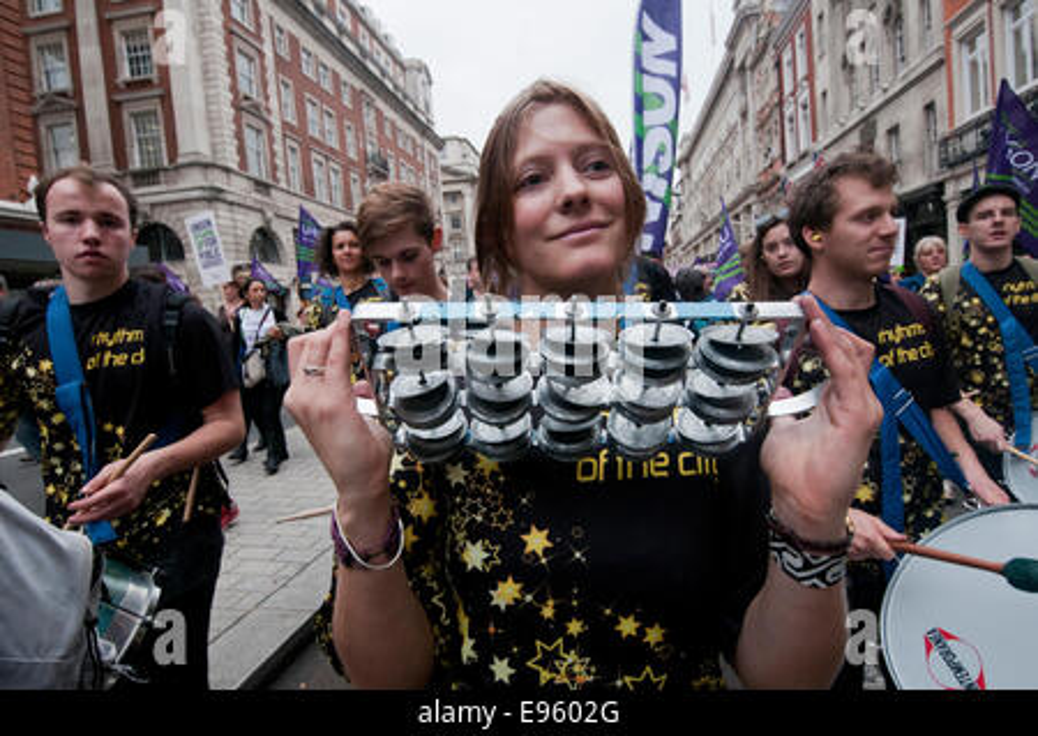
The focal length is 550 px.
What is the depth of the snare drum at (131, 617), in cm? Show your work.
Endpoints: (119, 562), (110, 663)
Actual size ≈ 30.0 cm
Apparent size = √((119 - 110)² + (663 - 562)²) = 101 px
Distance = focal length × actual size / apparent size = 550 × 30.0 / 101 = 163.4 cm
